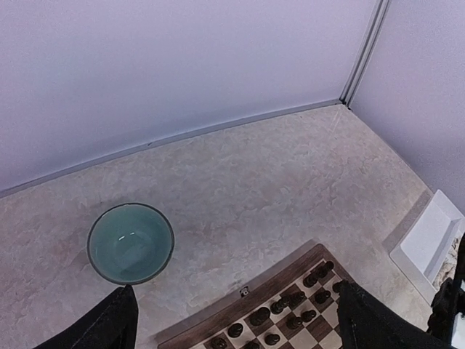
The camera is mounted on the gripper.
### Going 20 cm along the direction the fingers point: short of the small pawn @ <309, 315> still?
No.

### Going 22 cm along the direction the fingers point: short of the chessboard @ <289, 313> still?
No.

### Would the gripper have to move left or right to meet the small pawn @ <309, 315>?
right

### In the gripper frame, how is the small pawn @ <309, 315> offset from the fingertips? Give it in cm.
right 9.8, then down 20.4, then forward 11.7

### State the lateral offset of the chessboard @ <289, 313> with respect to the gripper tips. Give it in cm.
right 7.5

